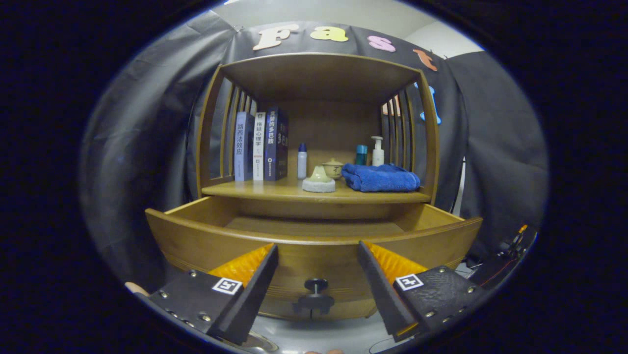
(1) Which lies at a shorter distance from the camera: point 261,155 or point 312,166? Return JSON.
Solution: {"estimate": "point 261,155"}
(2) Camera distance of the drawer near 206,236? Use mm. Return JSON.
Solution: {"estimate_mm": 142}
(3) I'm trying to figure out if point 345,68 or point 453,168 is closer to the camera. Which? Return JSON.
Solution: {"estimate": "point 345,68"}
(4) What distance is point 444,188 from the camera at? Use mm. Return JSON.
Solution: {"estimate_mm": 726}
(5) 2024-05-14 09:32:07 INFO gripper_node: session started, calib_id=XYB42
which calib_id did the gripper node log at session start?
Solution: The calib_id was XYB42.
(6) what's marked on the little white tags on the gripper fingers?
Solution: black square marker patterns
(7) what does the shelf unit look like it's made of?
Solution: wood, or wood veneer
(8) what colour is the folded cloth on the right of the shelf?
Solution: It's blue.
